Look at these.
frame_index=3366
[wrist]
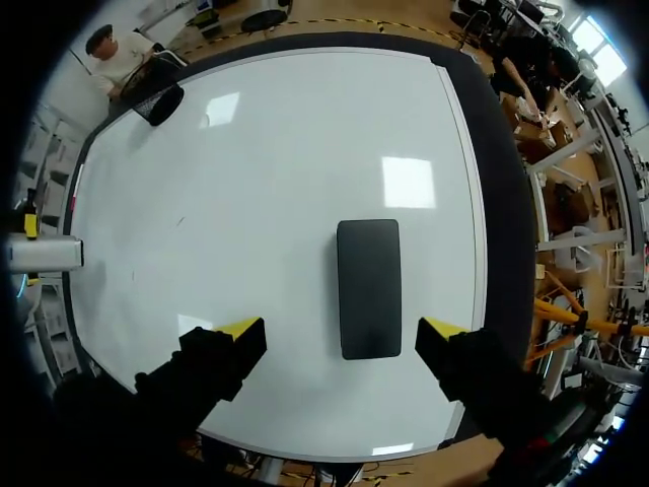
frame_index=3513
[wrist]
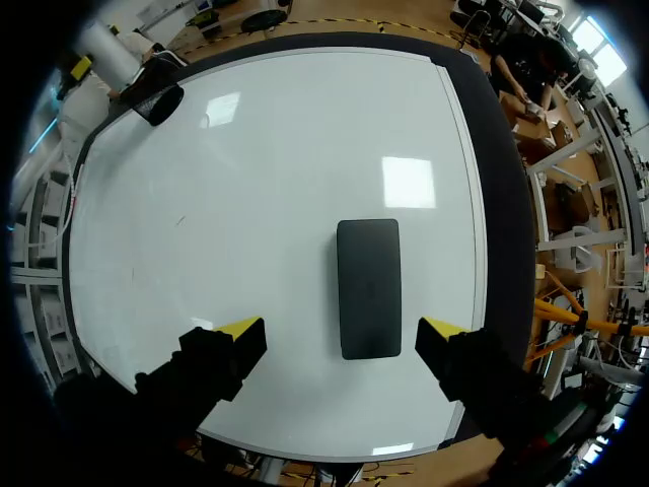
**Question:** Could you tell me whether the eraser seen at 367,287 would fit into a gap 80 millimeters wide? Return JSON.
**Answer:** {"answer": true}

